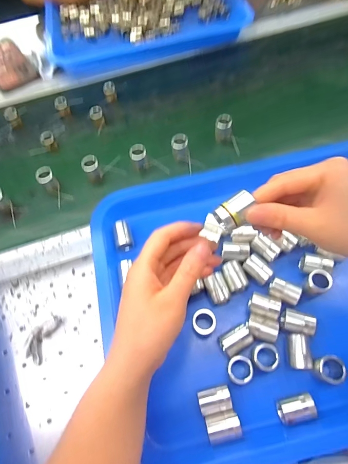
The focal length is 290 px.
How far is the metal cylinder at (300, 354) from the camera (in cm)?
29.0
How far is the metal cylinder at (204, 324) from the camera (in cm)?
29.9
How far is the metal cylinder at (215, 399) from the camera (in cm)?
27.3
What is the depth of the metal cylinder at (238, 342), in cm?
29.5
